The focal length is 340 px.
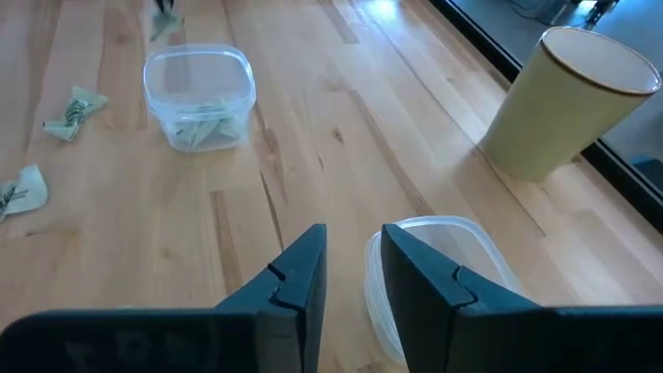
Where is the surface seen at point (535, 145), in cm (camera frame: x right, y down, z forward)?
(19.0, -3.6, 31.0)

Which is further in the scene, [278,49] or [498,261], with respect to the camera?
[278,49]

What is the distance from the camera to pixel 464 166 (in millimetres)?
342

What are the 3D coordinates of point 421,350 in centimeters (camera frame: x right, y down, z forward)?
(2.1, 3.8, 7.7)

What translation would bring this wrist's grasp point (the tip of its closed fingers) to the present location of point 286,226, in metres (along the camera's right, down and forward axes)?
(-0.045, 0.014, 0.156)

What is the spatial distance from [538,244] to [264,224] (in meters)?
0.238

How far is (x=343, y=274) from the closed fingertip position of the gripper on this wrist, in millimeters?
147

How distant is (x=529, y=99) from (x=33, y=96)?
17.49 inches

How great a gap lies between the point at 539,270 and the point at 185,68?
0.346 m

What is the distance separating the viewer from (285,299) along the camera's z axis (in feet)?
0.198

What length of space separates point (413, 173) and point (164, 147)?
22.8 cm

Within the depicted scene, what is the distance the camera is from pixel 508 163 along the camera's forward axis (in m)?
0.339

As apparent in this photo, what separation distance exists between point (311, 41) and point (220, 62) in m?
0.173

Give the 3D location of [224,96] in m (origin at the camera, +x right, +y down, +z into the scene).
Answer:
(-0.092, -0.077, 0.295)

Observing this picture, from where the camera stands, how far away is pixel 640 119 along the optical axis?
1.813 metres

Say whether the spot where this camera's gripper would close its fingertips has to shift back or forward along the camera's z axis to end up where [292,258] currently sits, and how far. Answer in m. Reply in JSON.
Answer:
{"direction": "back", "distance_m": 0.030}

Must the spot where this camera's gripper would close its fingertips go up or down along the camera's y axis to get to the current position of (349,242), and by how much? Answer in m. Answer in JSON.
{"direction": "down", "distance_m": 0.028}

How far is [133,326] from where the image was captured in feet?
0.111

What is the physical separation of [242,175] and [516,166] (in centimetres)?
26.5

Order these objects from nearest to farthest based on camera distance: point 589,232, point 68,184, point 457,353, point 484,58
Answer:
point 457,353
point 68,184
point 589,232
point 484,58

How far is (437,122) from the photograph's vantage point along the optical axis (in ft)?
1.241

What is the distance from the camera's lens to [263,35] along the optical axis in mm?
431

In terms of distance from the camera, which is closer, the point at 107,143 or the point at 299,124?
the point at 107,143

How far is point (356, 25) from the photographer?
0.488 metres

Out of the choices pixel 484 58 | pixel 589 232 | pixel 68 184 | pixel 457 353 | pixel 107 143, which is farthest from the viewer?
pixel 484 58

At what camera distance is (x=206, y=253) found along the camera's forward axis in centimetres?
24.1

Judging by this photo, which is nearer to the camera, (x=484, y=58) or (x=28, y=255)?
(x=28, y=255)
